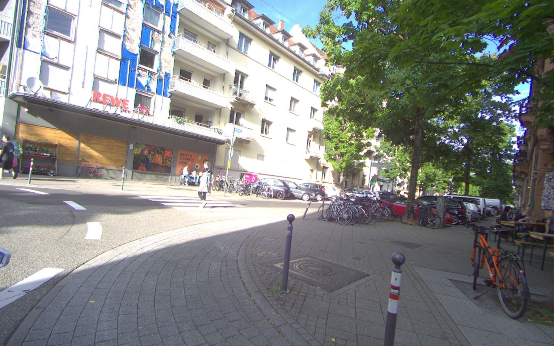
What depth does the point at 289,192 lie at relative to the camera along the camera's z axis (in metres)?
21.5

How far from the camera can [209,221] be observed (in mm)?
8464

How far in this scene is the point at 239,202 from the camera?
14.8 meters

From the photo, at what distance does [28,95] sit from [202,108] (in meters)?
11.9

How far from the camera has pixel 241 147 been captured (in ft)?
84.6

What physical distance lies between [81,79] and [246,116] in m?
12.8

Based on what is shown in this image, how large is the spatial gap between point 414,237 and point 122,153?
17.2 m

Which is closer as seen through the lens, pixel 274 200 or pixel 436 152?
pixel 436 152

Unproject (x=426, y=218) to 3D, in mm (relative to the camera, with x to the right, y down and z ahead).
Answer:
(6685, 1663, 12830)

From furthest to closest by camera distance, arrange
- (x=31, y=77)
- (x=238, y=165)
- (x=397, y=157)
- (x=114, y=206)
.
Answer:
(x=397, y=157)
(x=238, y=165)
(x=31, y=77)
(x=114, y=206)

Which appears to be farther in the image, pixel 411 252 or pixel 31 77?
pixel 31 77

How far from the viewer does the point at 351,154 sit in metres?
29.7

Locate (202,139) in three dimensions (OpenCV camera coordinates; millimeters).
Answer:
(-5430, -2849, 20444)

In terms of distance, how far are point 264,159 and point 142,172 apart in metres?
12.2

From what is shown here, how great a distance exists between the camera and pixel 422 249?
7369 mm

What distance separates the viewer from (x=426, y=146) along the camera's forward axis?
53.7 ft

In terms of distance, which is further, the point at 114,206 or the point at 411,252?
the point at 114,206

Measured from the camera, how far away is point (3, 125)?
45.3 ft

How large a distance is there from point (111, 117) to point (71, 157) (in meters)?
3.19

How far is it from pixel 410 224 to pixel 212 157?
15.7m

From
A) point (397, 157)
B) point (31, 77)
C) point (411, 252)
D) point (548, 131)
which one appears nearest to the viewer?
point (411, 252)

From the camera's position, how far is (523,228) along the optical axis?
10.7m

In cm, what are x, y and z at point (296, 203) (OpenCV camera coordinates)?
(124, 149, 1892)
